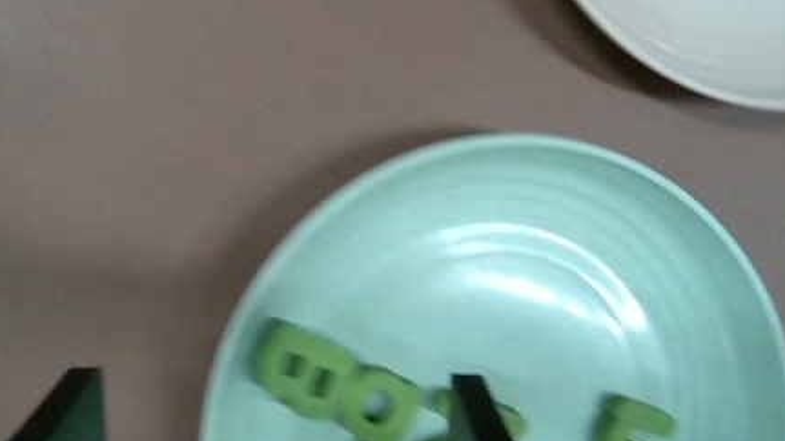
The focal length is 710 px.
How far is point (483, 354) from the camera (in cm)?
24.4
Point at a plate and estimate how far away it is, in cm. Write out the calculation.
Position in the image: (552, 252)
Edge pixels: (208, 381), (781, 323)
Size in the image = sqrt((781 - 208)^2 + (381 - 323)^2) = 576 px
Real size ≈ 19.2 cm
Distance from the camera = focal length * real size / size in the image = 710 * 19.2 / 576 = 23.7 cm
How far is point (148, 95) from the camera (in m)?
0.236
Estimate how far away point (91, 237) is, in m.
0.233
